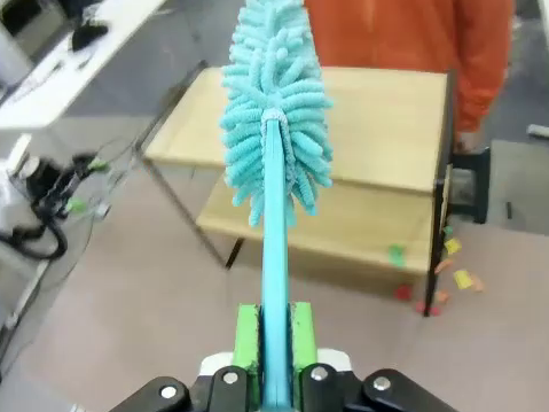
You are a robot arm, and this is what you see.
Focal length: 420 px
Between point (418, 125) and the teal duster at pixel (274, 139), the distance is 32 cm.
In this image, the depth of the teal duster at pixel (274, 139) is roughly 20 cm.
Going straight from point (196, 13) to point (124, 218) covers 326 cm.
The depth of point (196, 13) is 362 cm.
